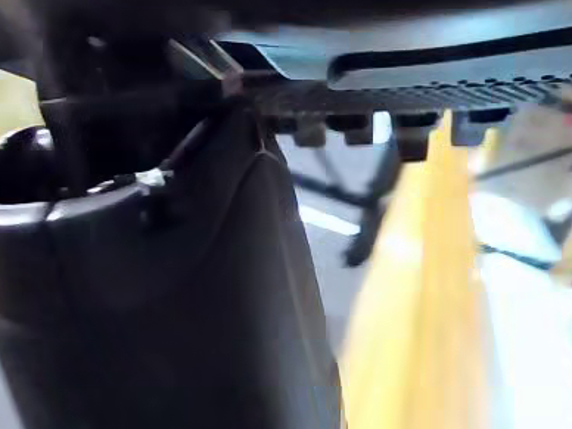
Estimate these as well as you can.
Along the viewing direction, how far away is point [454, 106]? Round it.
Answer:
Approx. 0.09 m.
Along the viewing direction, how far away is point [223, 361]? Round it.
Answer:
Approx. 0.06 m.
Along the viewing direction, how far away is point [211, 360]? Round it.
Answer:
Approx. 0.06 m.
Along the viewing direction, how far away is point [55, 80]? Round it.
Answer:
Approx. 0.06 m.
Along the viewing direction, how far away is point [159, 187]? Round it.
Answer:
Approx. 0.05 m.
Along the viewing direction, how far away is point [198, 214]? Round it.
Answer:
Approx. 0.06 m.
